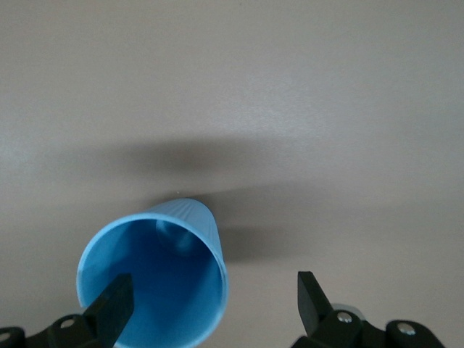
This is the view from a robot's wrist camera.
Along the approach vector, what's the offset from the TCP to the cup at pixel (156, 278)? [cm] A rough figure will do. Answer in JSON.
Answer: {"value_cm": 5}
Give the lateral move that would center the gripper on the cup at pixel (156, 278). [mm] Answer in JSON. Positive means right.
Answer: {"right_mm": -49}
